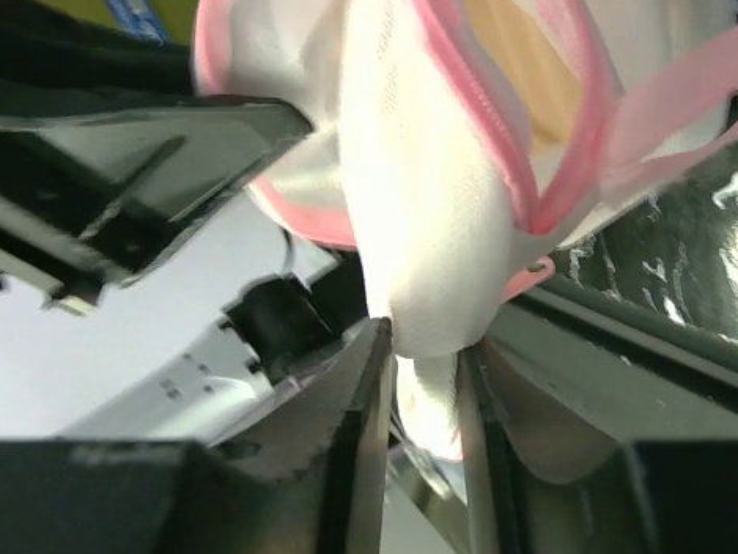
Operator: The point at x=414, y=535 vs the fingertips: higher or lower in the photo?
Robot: lower
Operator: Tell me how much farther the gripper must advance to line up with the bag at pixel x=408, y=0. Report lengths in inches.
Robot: 1.4 in
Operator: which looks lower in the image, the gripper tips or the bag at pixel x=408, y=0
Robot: the gripper tips
